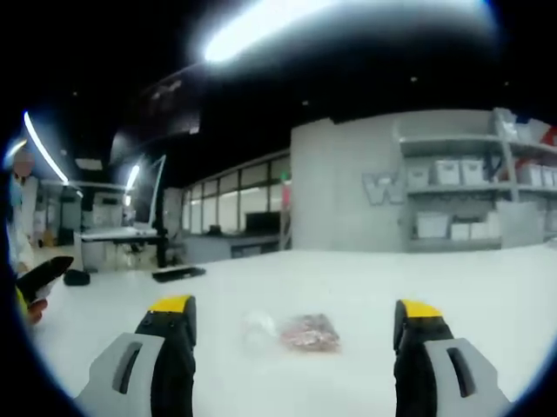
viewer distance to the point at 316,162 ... 9.1 feet
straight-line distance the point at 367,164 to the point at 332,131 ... 2.6 feet
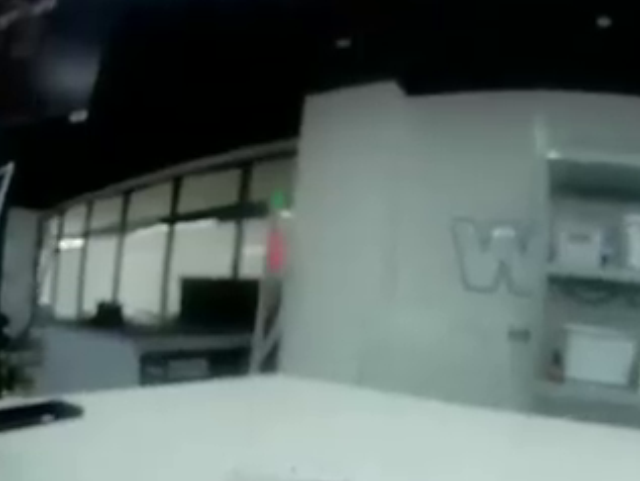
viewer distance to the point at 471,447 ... 1.9 feet
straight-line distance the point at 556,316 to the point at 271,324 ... 6.1 feet
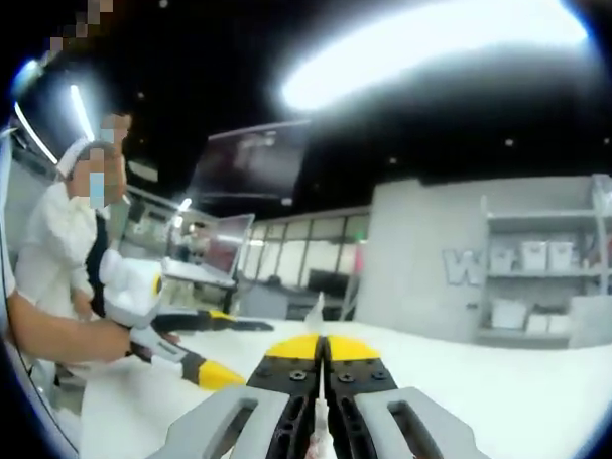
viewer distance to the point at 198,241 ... 14.4 feet
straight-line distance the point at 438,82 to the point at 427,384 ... 7.1 feet
